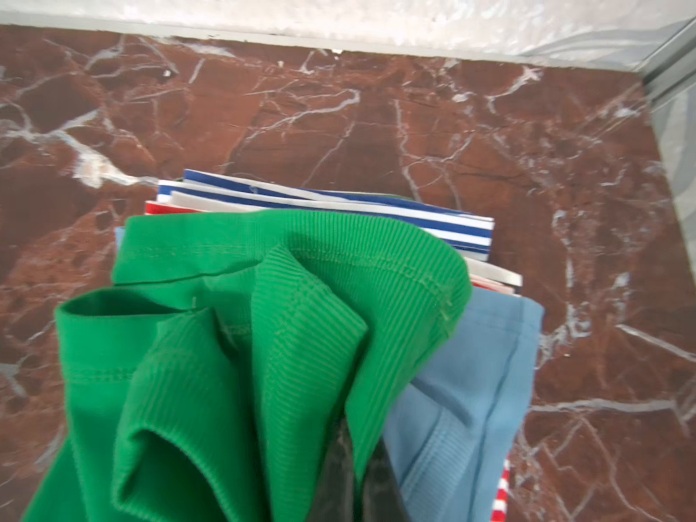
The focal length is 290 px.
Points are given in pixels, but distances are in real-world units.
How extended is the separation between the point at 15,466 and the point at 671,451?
39.5 cm

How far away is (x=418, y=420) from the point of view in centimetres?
13.5

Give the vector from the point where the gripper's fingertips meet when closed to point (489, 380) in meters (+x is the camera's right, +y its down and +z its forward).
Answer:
(0.067, 0.004, 0.047)

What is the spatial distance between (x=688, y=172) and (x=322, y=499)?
1.368ft

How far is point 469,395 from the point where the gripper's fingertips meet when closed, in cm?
7.4

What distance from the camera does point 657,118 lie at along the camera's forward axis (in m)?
0.296

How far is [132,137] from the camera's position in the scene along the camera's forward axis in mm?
200

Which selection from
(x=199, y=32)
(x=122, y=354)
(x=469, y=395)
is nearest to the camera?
(x=122, y=354)

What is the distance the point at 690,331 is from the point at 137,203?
1.313ft

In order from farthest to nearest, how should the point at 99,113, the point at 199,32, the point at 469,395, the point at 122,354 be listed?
the point at 199,32, the point at 99,113, the point at 469,395, the point at 122,354

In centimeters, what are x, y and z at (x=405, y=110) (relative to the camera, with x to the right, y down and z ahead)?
(4.4, -10.8, 22.7)

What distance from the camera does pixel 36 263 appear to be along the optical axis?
17.8 centimetres

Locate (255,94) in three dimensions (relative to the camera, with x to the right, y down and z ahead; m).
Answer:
(-0.067, -0.113, 0.216)

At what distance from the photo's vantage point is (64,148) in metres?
0.194

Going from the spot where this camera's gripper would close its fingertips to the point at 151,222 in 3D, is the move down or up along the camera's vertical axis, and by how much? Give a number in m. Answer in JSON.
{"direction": "up", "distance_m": 0.067}

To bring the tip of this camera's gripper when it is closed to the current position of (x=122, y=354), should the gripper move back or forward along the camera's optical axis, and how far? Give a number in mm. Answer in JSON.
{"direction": "forward", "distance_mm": 22}

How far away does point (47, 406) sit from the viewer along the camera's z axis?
16.3 centimetres

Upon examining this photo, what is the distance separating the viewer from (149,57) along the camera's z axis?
214 mm

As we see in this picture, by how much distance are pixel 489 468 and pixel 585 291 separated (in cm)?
14.9

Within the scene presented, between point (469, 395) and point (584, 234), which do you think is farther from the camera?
point (584, 234)

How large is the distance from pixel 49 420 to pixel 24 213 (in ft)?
0.380

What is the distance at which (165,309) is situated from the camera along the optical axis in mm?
127

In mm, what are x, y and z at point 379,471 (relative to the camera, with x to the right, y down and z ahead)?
(8, 47, 69)

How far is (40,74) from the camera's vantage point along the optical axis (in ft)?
0.667

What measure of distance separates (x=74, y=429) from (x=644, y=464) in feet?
1.035

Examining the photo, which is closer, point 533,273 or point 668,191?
point 533,273

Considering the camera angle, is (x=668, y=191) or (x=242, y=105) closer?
(x=242, y=105)
